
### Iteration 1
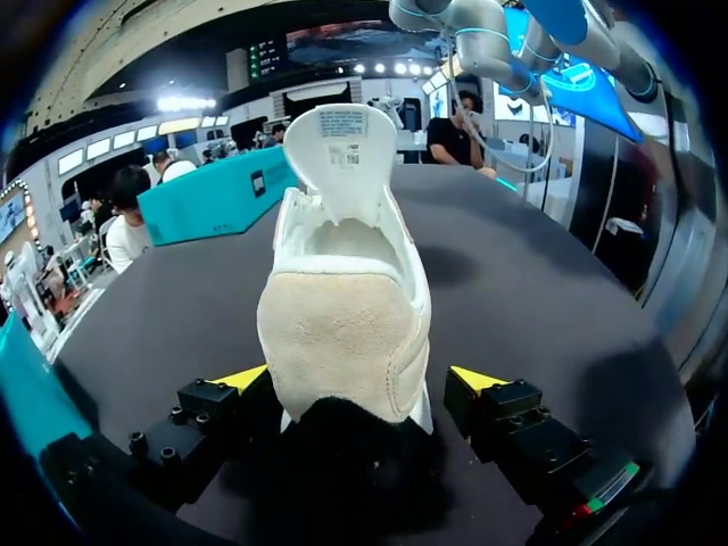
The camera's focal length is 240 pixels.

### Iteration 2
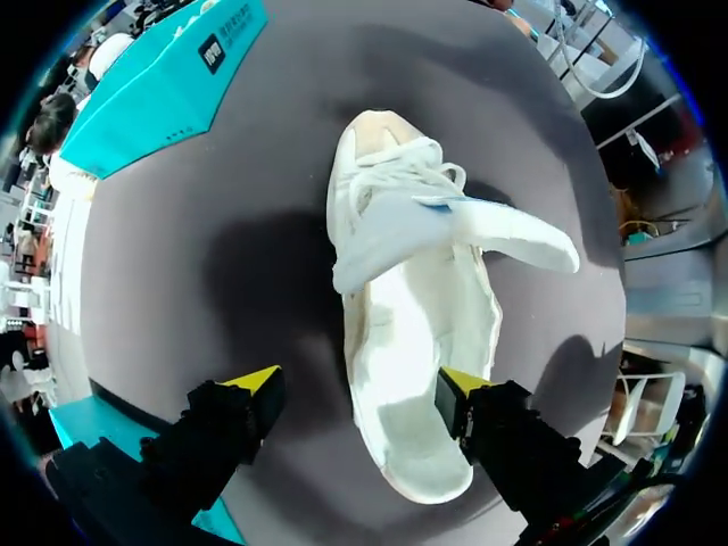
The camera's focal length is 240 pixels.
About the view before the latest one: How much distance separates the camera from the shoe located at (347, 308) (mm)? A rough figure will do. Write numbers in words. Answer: sixty-three millimetres
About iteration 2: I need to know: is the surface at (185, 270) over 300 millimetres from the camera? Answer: no
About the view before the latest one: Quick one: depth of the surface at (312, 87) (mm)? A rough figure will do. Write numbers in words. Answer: four thousand six hundred thirty-two millimetres
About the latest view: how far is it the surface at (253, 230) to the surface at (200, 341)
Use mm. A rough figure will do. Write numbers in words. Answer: one hundred twenty-nine millimetres
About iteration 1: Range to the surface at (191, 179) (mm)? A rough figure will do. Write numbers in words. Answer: three hundred thirty-eight millimetres
